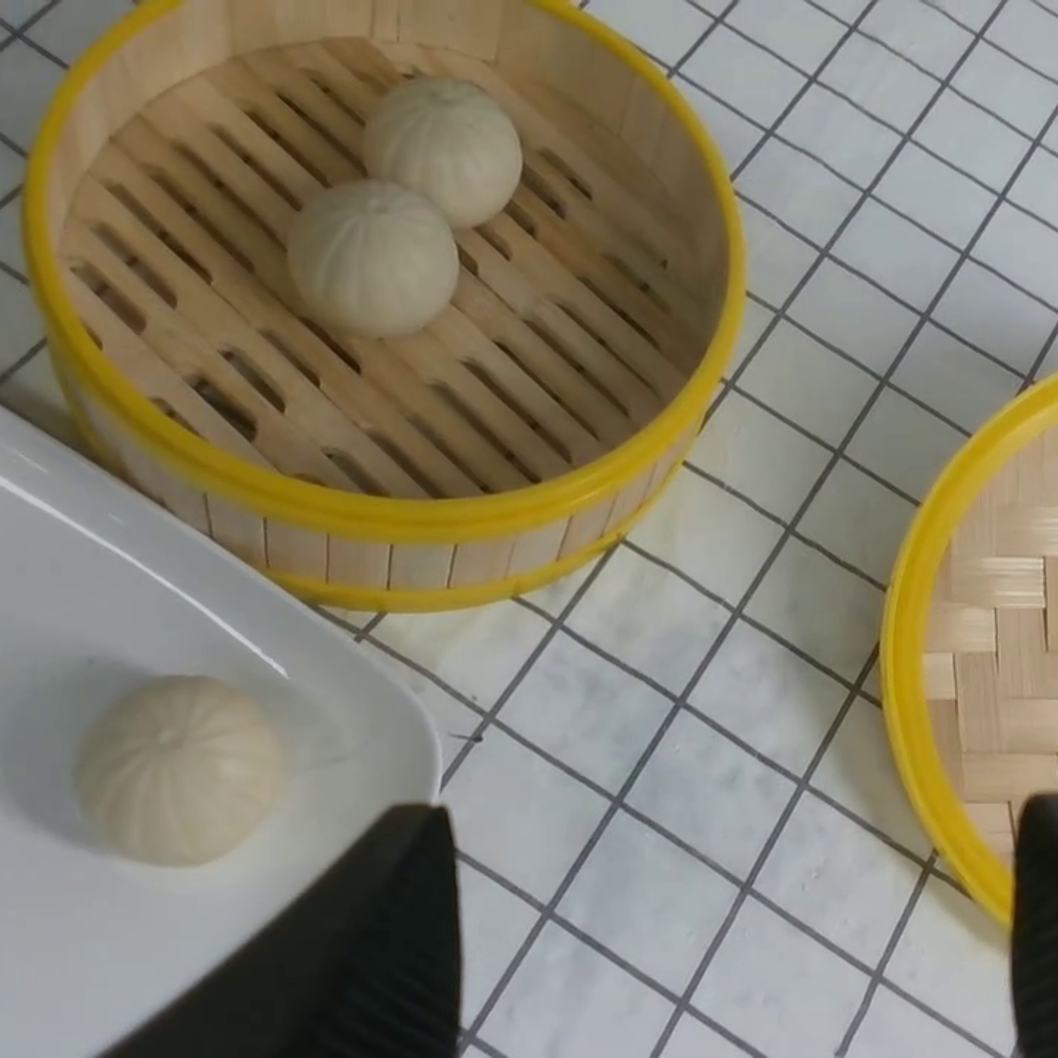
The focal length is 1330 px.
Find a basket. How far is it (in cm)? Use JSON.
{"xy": [418, 468], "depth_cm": 42.2}
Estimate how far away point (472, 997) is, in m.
0.380
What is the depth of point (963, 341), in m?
0.524
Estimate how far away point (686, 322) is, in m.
0.465
